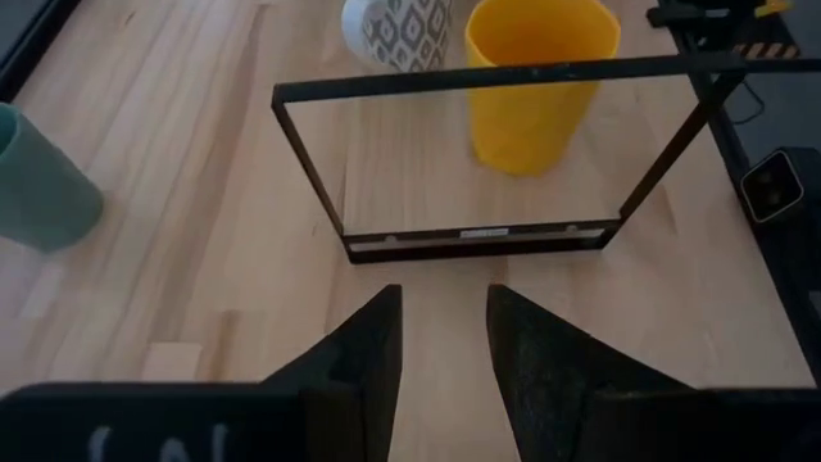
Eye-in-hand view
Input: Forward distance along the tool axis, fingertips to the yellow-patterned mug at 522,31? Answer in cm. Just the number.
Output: 22
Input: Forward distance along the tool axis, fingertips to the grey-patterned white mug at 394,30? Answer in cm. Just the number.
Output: 24
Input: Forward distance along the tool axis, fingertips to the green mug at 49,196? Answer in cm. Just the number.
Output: 22
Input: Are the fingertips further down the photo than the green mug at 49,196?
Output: yes
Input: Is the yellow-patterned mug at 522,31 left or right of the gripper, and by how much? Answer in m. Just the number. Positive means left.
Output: -0.06
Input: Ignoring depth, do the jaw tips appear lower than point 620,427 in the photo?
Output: no
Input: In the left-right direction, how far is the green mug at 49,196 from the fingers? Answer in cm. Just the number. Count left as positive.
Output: 30
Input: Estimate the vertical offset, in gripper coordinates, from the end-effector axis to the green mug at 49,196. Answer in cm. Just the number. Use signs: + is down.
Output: 3
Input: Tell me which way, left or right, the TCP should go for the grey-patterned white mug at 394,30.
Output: left
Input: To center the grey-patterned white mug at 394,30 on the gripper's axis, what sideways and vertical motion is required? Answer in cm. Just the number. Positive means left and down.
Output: [2, -9]
